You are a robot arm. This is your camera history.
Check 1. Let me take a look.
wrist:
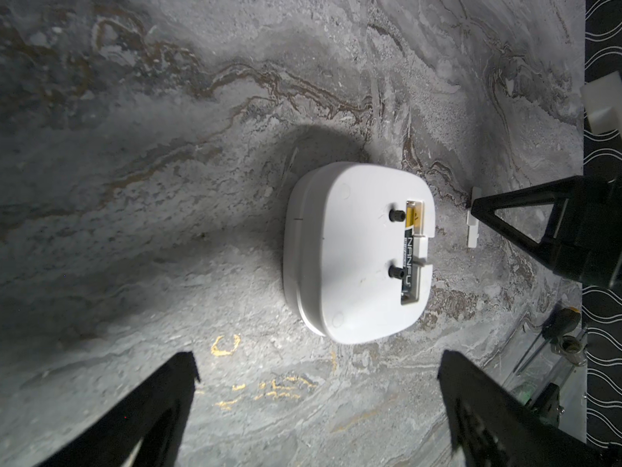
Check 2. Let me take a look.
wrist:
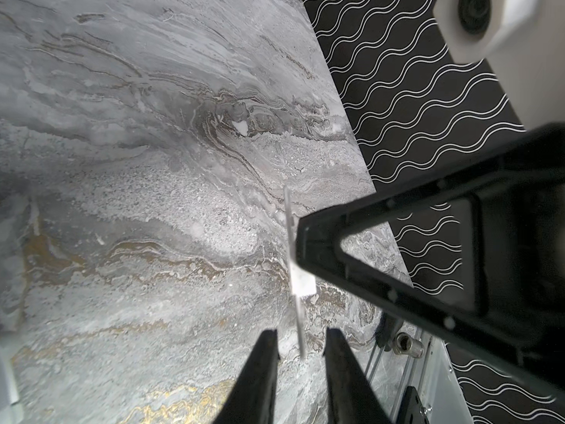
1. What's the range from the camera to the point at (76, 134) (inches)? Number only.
7.2
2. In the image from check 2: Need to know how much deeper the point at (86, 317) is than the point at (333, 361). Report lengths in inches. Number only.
3.2
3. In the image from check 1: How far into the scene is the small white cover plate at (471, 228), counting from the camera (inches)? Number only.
10.2
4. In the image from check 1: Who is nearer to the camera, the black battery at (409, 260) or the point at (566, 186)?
black battery at (409, 260)
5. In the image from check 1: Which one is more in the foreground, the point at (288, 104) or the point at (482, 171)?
point at (288, 104)
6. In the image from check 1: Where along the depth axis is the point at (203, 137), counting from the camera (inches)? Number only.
4.9
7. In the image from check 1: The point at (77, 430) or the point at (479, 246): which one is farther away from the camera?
point at (479, 246)
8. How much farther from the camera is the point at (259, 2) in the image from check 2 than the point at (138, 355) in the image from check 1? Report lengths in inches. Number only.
10.6
